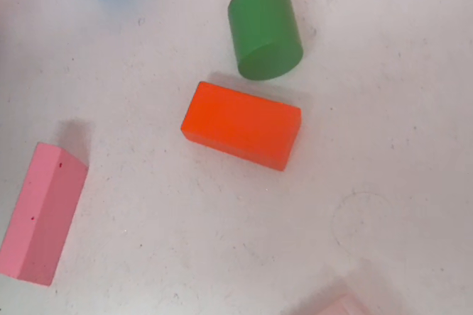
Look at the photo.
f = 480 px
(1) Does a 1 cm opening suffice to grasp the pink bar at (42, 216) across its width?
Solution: No.
